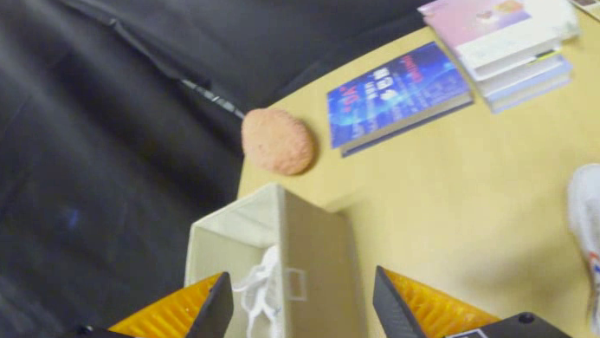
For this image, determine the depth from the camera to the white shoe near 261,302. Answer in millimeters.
392
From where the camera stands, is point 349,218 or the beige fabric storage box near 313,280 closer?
beige fabric storage box near 313,280
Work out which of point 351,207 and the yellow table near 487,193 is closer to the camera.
yellow table near 487,193
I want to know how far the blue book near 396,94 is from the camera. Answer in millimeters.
472
